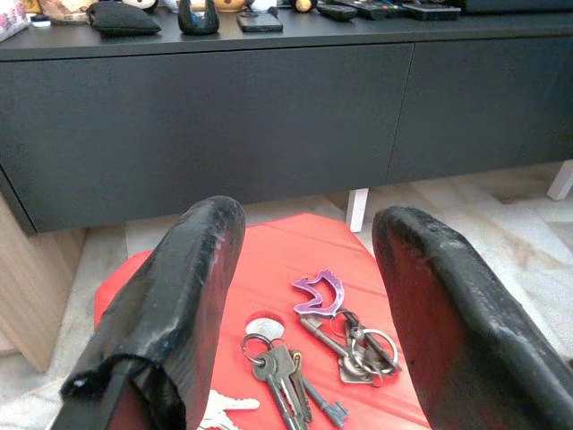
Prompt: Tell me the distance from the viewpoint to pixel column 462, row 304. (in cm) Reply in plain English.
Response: Pixel column 462, row 304 appears at a camera distance of 5.9cm.

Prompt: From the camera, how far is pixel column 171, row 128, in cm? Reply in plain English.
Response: Measured from the camera, pixel column 171, row 128 is 65.3cm away.

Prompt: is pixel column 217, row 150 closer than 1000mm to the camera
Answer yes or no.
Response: Yes.

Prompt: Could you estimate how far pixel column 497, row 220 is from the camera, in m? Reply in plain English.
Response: The estimated depth of pixel column 497, row 220 from the camera is 1.098m.

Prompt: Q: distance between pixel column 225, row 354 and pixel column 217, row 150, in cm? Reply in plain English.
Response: The distance of pixel column 225, row 354 from pixel column 217, row 150 is about 48.5cm.

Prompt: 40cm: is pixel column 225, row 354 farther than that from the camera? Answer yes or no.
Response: No.

